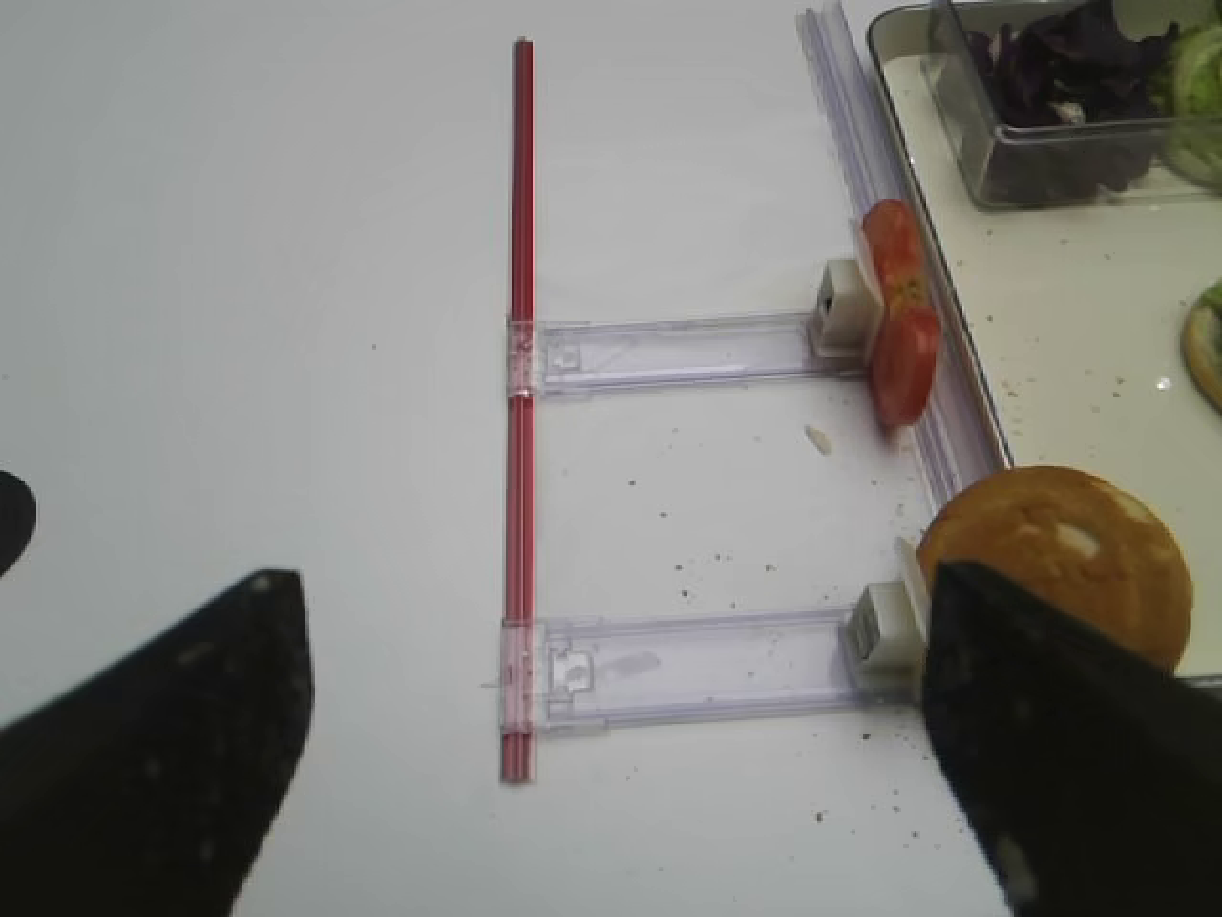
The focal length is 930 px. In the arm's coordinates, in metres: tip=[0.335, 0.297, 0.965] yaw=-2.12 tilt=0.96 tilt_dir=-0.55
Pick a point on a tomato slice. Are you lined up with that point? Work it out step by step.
Tomato slice: pixel (905, 348)
Spot straight below the gripper: (613, 871)
Gap right in the picture ≈ 0.110 m
Gap up in the picture ≈ 0.171 m
Picture right, in the arm's axes = (cos(yaw), sin(yaw)) = (cos(-2.12), sin(-2.12)) = (-0.522, -0.853)
Picture up, in the arm's axes = (-sin(yaw), cos(yaw)) = (0.853, -0.522)
Move = gap right × picture right + gap up × picture up = 0.110 × (-0.522, -0.853) + 0.171 × (0.853, -0.522) = (0.088, -0.183) m
New position = tip + move = (0.335, 0.297) + (0.088, -0.183) = (0.423, 0.114) m
Distance to move = √(0.088² + (-0.183)²) = 0.203 m
Lined up (within 0.02 m)? 0.203 ≥ 0.02, so no
